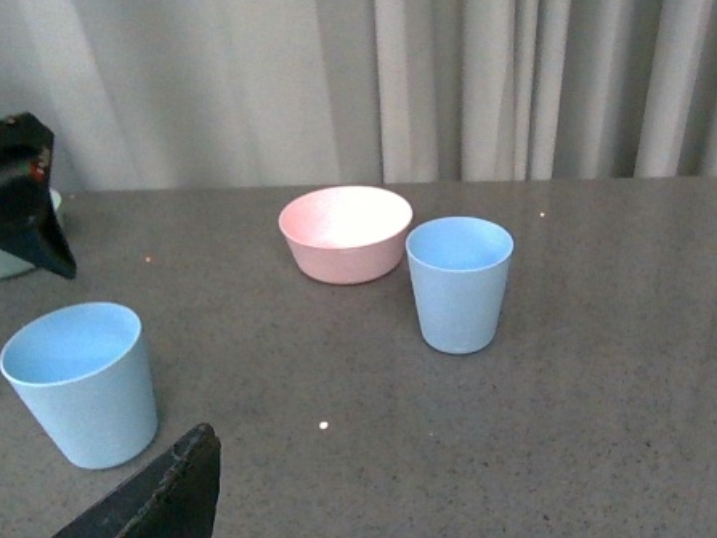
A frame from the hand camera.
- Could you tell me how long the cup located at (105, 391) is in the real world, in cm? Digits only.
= 10.0
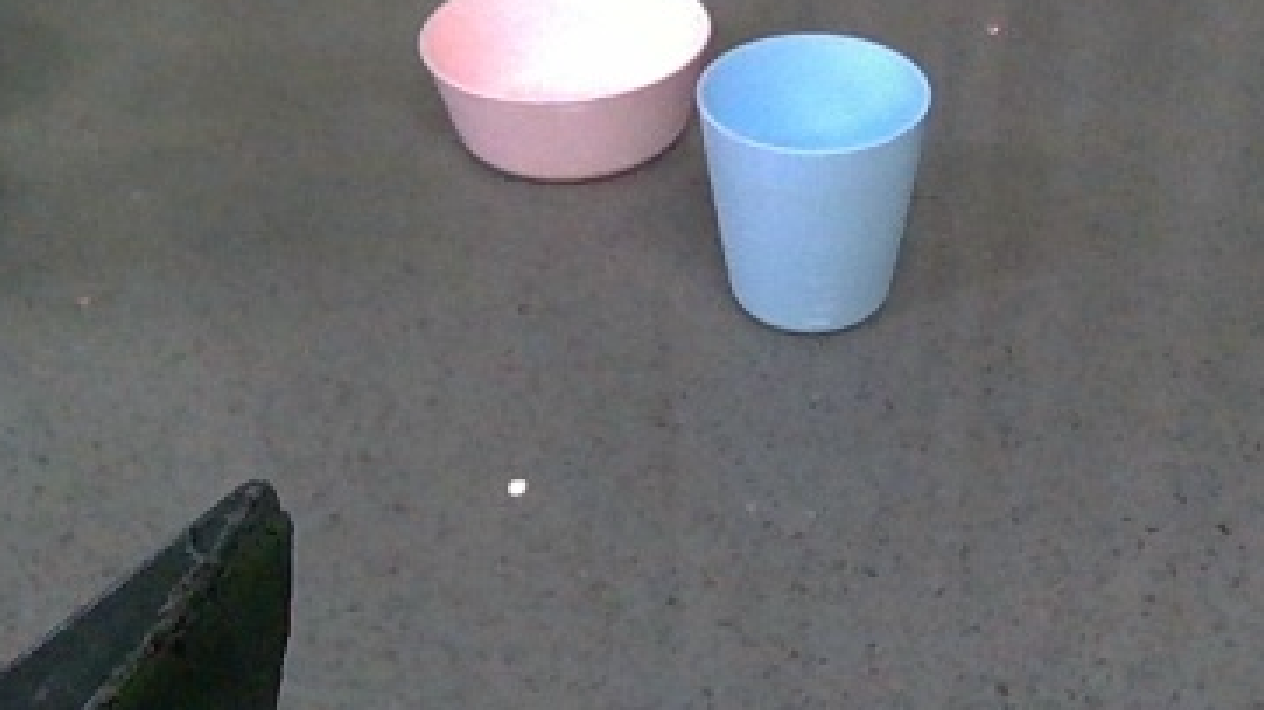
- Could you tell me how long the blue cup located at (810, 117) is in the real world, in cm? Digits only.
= 10.3
